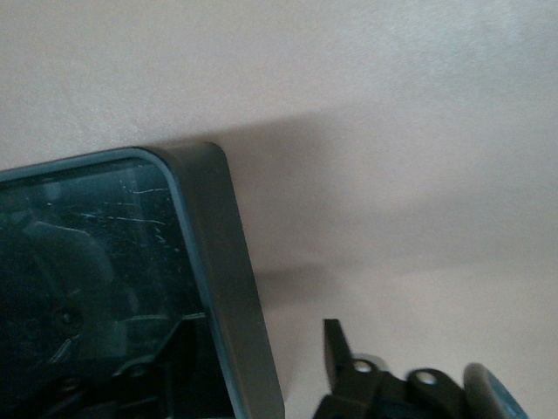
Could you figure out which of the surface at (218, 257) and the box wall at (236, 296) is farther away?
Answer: the box wall at (236, 296)
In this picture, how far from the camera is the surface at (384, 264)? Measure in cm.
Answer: 22.2 centimetres
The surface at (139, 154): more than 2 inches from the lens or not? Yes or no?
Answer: yes
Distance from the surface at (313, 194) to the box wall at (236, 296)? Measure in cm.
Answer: 8.5 centimetres
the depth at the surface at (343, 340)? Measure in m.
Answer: 0.135 metres
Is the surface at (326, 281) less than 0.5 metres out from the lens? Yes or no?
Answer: yes
